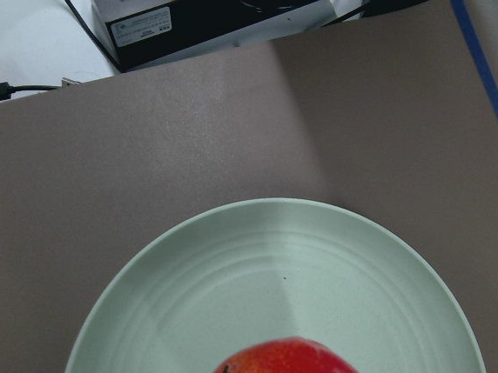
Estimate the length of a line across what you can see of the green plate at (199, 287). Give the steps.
Actual size ≈ 20.7 cm
Edge pixels: (93, 307), (460, 307)
Apparent size = 460 - 93 = 367 px
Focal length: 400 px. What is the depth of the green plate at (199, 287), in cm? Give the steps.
Depth = focal length · actual size / apparent size = 400 · 20.7 / 367 = 22.6 cm
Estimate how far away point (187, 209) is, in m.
0.26
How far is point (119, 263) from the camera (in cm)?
24.7
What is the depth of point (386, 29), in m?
0.31
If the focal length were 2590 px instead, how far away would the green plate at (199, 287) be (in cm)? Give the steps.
Depth = focal length · actual size / apparent size = 2590 · 20.7 / 367 = 146.1 cm
